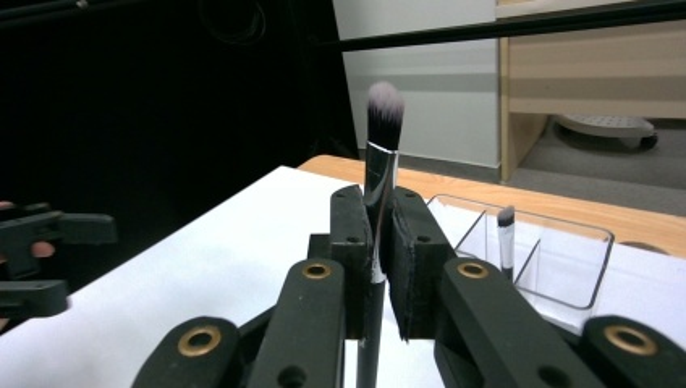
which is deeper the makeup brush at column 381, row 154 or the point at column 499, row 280 The makeup brush at column 381, row 154 is further away.
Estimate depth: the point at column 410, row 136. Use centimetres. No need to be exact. Its depth is about 174 cm.
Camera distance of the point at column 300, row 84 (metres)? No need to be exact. It's roughly 1.60 m from the lens.
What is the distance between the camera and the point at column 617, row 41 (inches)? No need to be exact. I'd say 43 in.
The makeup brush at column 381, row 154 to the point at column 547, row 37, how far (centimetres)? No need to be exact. Straight line: 140 cm.
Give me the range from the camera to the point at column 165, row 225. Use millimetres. Looks like 1332 mm.
